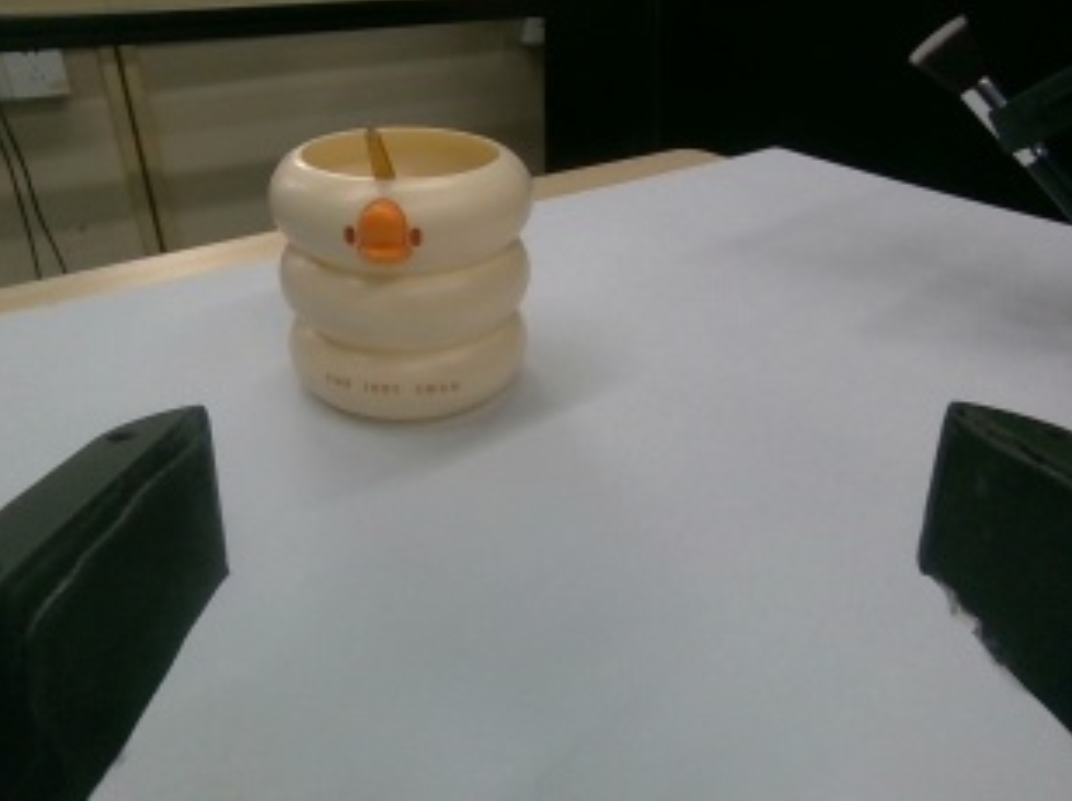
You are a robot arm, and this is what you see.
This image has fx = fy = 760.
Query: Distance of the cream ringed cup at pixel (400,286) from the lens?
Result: 272 mm
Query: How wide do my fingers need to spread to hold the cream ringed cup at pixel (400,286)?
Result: 96 mm
